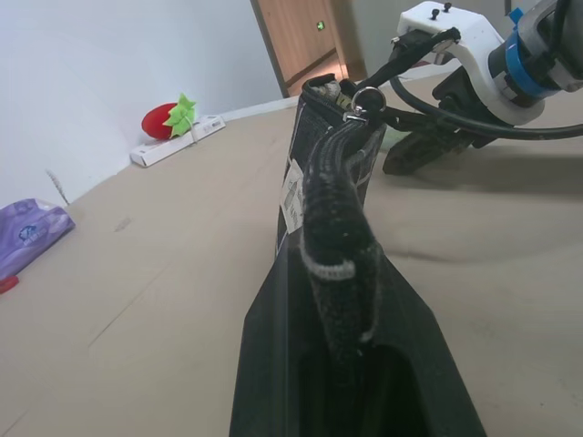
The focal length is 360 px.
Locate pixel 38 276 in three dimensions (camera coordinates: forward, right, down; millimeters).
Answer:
(399, -283, 63)

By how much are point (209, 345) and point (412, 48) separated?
0.762 ft

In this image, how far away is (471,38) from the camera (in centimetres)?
23.4

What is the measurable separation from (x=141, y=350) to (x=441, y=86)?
0.914 feet

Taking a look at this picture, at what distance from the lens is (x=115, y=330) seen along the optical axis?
0.263 metres

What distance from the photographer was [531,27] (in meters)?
0.207

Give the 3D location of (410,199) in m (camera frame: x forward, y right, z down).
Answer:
(0.269, 0.090, -0.015)

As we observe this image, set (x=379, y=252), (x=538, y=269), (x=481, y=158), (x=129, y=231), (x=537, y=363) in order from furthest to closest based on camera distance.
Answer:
(x=129, y=231) → (x=481, y=158) → (x=538, y=269) → (x=537, y=363) → (x=379, y=252)

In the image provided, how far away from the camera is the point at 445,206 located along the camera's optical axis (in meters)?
0.247

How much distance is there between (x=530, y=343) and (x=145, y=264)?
0.302m

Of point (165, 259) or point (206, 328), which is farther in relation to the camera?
point (165, 259)

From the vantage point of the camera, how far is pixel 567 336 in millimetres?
144

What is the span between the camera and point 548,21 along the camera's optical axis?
0.657 ft

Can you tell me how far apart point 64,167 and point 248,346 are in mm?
676

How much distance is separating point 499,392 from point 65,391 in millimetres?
243

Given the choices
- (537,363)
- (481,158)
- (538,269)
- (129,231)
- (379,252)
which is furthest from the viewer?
(129,231)

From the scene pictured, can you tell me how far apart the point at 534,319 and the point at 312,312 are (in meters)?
0.141

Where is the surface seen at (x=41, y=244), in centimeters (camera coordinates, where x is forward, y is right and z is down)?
(45.0, -31.5, 3.1)

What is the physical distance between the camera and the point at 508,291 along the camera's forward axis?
172mm

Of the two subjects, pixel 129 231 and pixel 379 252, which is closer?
pixel 379 252

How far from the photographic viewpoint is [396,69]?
23.9 centimetres

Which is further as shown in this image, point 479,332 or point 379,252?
point 479,332

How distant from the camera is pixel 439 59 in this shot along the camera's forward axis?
0.248 meters
